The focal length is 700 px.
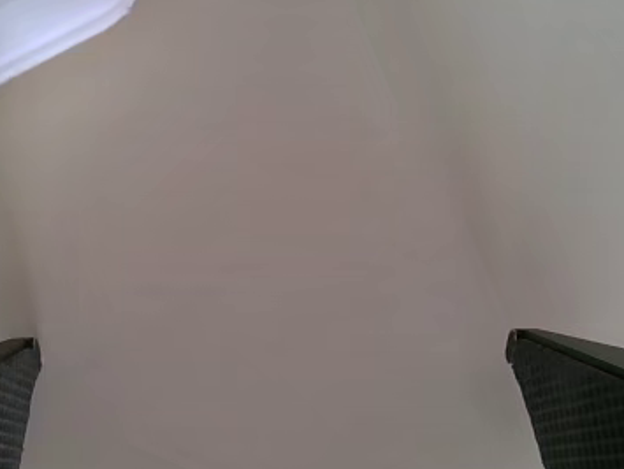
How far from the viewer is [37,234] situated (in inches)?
4.13

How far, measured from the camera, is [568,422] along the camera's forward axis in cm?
9.0

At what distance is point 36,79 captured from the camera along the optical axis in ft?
0.360

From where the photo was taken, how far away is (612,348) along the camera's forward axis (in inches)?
3.48

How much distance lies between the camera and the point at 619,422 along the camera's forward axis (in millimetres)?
78

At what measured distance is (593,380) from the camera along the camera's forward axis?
0.275ft

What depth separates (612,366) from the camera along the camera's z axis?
0.081m
